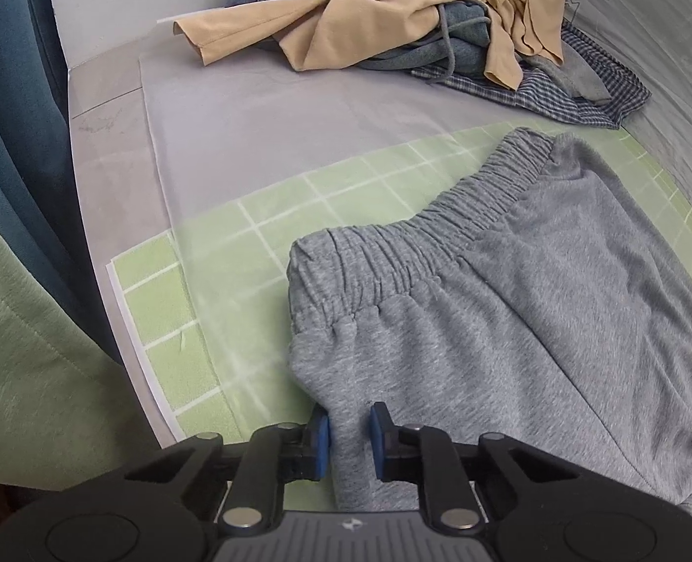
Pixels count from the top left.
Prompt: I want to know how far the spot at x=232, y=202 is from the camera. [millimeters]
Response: 211 mm

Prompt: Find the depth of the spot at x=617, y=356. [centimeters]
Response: 18.5 cm

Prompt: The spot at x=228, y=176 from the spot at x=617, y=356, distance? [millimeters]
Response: 276 mm

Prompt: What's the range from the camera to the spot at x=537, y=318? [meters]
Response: 0.180 m

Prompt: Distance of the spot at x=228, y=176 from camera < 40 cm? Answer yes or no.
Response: yes

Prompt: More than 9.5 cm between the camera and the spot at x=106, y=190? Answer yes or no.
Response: yes

